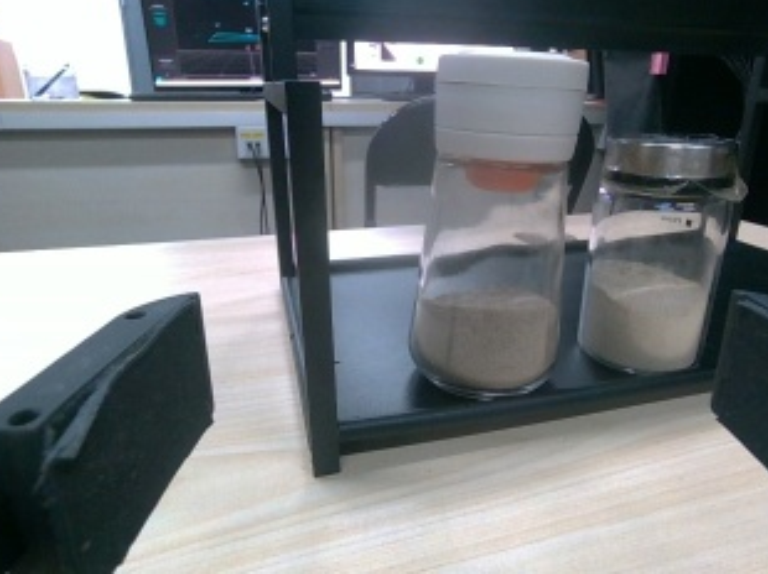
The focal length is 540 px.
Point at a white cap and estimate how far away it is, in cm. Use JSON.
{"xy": [509, 110], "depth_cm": 20.8}
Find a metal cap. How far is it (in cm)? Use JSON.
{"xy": [672, 159], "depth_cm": 24.6}
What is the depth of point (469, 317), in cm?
24.8
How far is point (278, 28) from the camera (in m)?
0.235
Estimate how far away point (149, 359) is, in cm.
7.5
